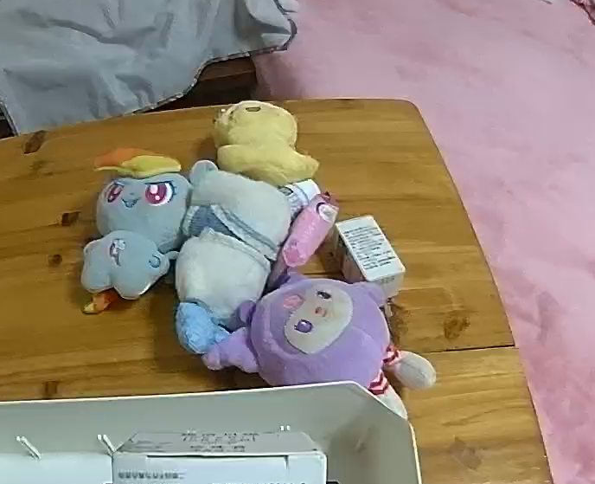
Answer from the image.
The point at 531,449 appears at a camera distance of 349 mm.
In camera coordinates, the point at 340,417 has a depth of 316 mm.
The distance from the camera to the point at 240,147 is 450 mm.
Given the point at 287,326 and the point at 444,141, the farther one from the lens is the point at 444,141.
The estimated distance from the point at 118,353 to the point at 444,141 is 552 mm.
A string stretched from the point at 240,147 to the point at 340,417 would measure 242 mm.
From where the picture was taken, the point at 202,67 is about 921 mm away.
